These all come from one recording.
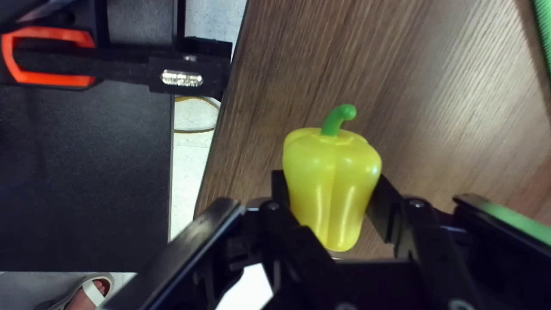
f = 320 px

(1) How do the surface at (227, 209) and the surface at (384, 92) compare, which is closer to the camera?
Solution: The surface at (227, 209)
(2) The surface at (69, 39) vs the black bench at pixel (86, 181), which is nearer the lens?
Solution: The surface at (69, 39)
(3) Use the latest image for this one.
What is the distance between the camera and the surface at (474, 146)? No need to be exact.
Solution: 253 millimeters
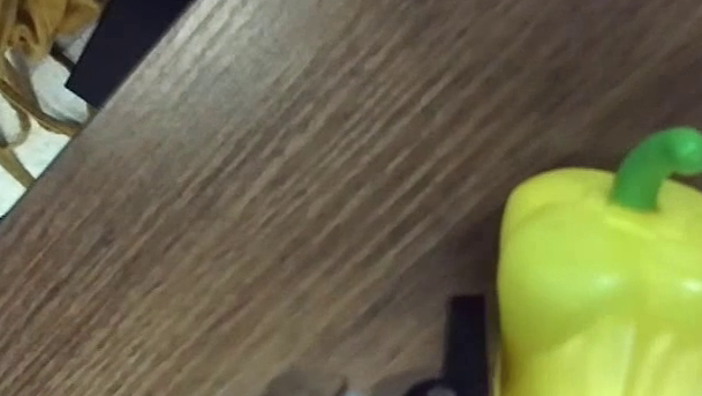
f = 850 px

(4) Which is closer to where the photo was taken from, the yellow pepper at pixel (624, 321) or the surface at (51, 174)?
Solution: The yellow pepper at pixel (624, 321)
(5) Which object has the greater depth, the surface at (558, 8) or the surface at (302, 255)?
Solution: The surface at (302, 255)
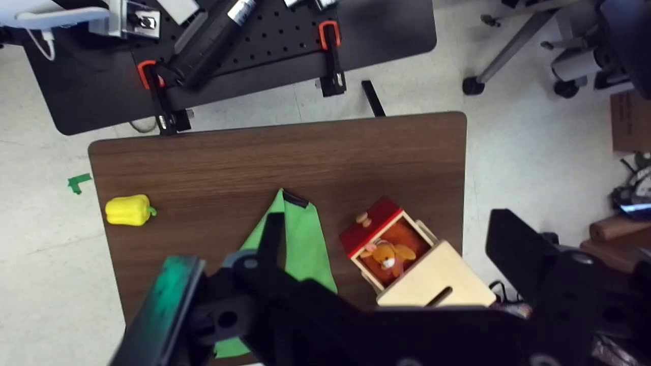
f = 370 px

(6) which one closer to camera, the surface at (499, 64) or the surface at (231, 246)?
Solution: The surface at (231, 246)
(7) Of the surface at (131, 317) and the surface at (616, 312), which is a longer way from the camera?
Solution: The surface at (131, 317)
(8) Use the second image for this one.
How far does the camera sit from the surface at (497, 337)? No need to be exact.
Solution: 169 millimeters
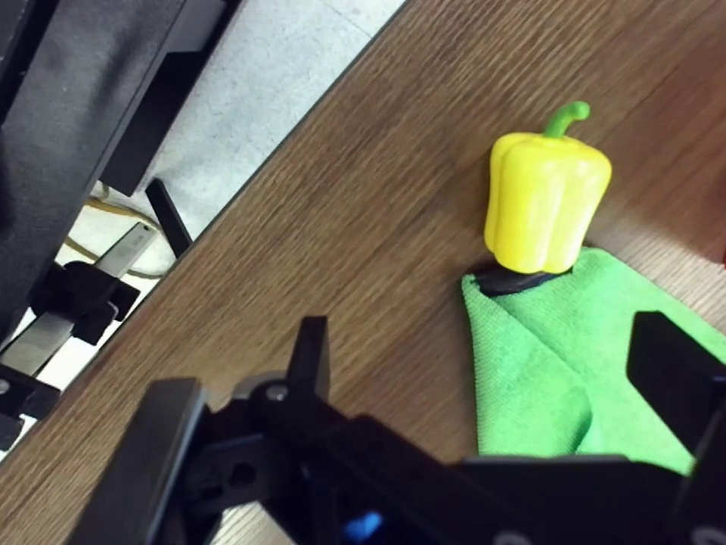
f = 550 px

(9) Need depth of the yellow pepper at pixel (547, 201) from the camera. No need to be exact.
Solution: 231 millimeters
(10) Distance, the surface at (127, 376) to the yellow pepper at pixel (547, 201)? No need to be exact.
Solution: 215 millimeters
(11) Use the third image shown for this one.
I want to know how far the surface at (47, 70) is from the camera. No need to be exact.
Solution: 537 millimeters
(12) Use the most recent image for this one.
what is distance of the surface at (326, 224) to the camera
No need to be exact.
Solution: 258 millimeters
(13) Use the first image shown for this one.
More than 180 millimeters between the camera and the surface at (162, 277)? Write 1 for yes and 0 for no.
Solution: 0
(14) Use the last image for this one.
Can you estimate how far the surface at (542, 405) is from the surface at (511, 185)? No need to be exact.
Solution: 126 millimeters
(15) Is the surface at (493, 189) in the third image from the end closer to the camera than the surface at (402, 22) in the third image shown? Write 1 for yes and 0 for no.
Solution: 1
